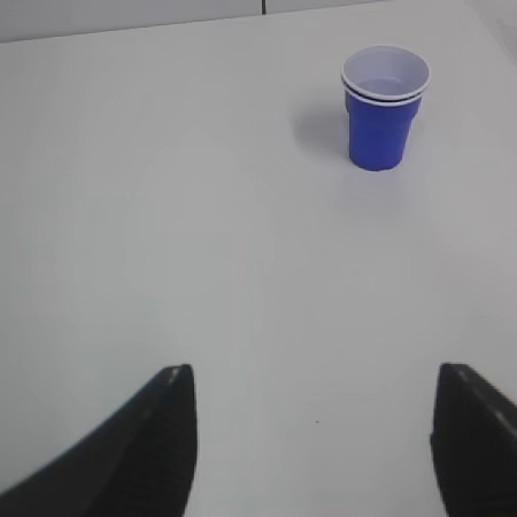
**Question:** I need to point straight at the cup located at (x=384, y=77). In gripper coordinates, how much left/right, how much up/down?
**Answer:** right 6.4 cm, then up 4.2 cm

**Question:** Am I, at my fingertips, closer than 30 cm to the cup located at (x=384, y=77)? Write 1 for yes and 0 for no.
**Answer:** 0

